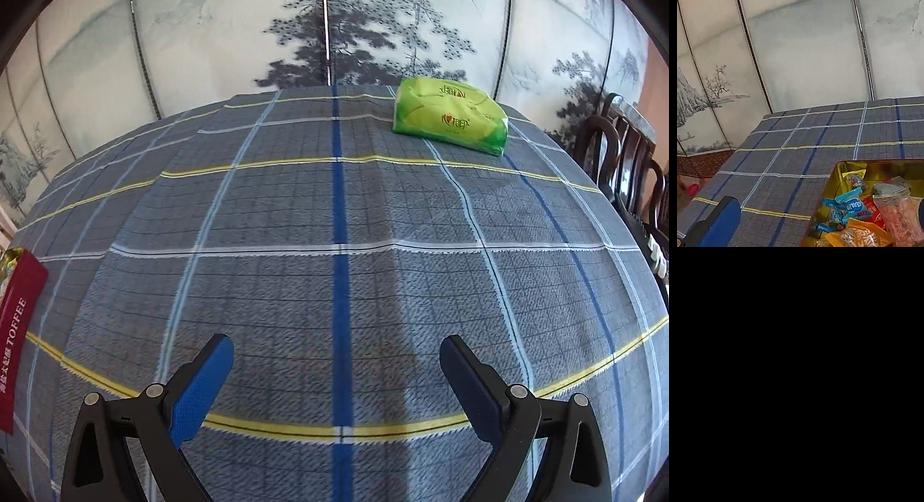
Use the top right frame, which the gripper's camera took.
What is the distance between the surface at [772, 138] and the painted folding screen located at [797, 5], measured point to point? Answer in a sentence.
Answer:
Measured in 3D, the distance from the surface at [772, 138] to the painted folding screen located at [797, 5] is 21.5 inches.
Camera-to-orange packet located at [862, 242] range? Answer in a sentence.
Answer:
As far as I can tell, the orange packet located at [862, 242] is 8.8 inches from the camera.
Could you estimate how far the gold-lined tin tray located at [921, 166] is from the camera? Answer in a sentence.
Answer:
The z-distance from the camera to the gold-lined tin tray located at [921, 166] is 11.9 inches.
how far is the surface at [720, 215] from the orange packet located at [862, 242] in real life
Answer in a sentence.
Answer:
Between the orange packet located at [862, 242] and the surface at [720, 215], the distance is 8.1 inches.
